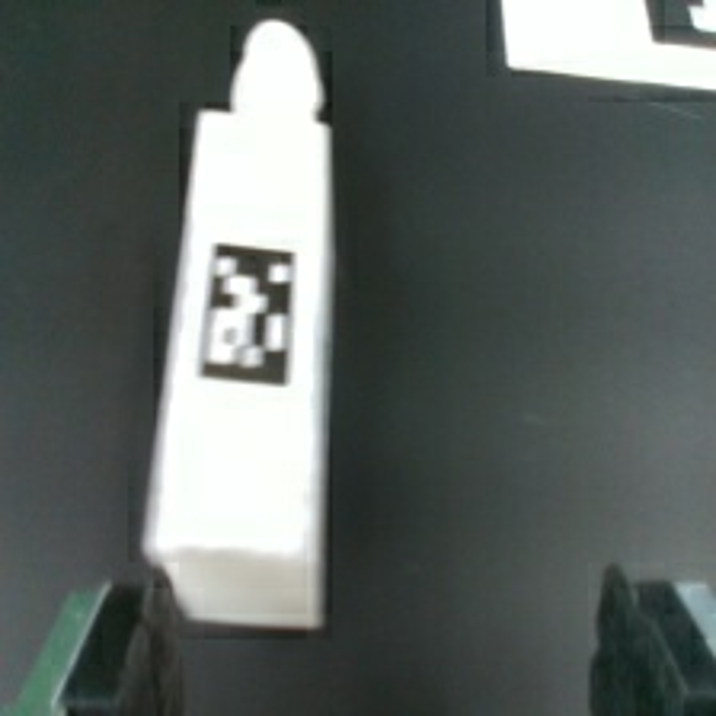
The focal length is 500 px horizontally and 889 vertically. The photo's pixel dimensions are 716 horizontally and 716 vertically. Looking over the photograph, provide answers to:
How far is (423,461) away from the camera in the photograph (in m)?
0.133

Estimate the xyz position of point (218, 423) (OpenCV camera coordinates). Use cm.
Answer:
(-2.9, 0.8, 10.2)

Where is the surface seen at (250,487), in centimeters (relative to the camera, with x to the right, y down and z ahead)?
(-2.2, 1.5, 9.8)

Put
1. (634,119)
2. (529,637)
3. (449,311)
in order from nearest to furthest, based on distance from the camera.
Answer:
(529,637), (449,311), (634,119)

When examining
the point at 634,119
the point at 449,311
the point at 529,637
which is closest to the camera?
the point at 529,637

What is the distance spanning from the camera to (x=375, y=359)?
141 millimetres

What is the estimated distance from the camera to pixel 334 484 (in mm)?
130

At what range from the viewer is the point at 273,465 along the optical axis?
0.327ft

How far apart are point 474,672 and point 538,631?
17mm

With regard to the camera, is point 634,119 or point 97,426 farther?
point 634,119

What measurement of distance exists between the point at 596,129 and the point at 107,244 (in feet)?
0.506

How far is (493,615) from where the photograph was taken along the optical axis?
12.2 centimetres

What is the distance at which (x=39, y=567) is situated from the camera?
0.404 feet

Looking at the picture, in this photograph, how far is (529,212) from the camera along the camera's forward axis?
0.511 feet

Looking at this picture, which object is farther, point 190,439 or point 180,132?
point 180,132

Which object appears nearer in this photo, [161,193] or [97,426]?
[97,426]

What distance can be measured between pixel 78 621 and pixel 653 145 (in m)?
0.174

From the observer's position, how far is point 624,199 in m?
0.158

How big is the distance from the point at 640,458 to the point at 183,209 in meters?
0.136

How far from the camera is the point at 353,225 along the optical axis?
153 millimetres

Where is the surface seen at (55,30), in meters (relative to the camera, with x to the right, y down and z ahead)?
(-0.106, -0.062, 0.174)

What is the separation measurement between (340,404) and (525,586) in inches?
2.11

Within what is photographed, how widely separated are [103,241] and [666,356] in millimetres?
164
